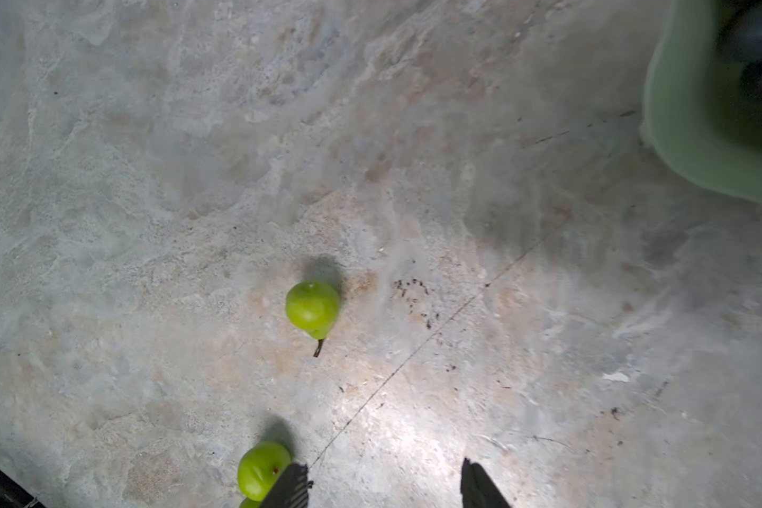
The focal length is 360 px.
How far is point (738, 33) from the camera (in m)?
0.126
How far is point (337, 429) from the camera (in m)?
0.223
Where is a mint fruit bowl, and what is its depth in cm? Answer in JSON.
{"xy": [682, 131], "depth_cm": 12.1}
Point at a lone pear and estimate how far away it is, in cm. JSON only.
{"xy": [312, 307], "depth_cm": 19.5}
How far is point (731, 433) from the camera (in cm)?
16.3
